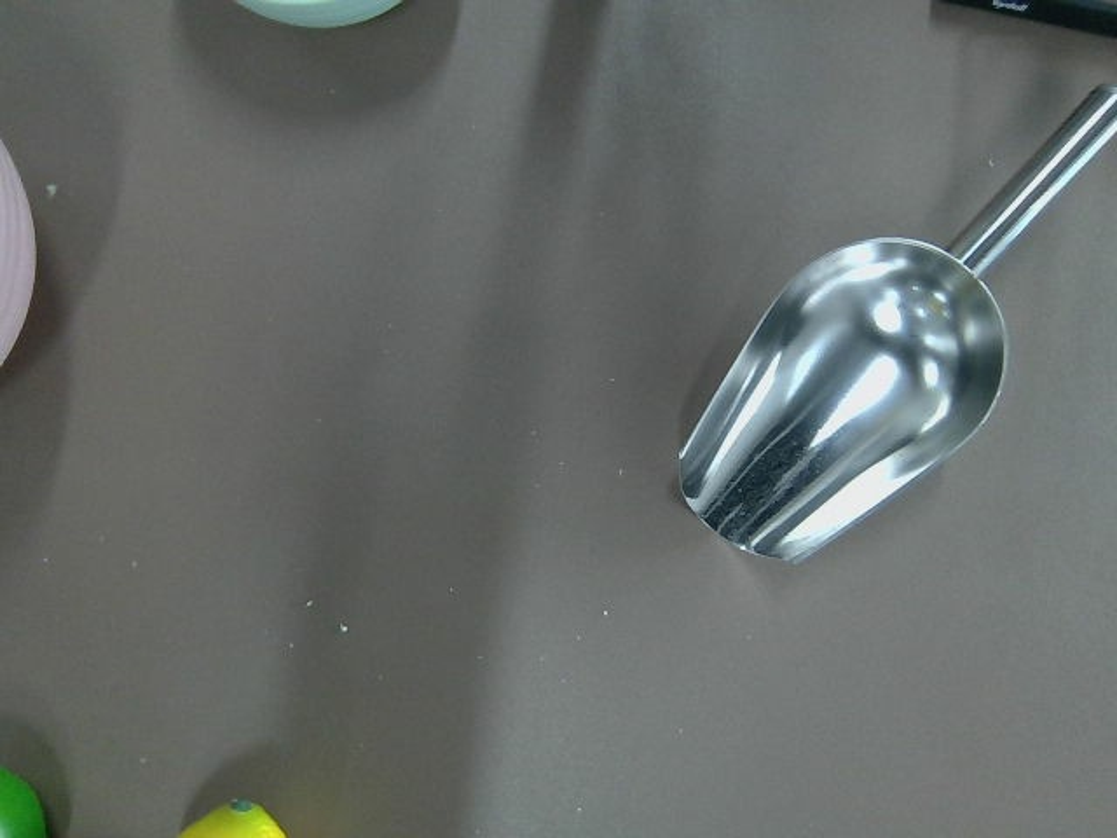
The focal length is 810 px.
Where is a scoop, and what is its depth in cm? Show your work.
Pixel: (870, 370)
Edges: (864, 241), (987, 415)
Apparent size = sqrt((987 - 864)^2 + (415 - 241)^2) = 213 px
Physical size ≈ 8.8 cm
Depth = focal length * physical size / apparent size = 810 * 8.8 / 213 = 33.5 cm
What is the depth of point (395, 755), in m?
0.357
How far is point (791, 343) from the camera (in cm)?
33.9
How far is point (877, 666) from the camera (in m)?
0.357
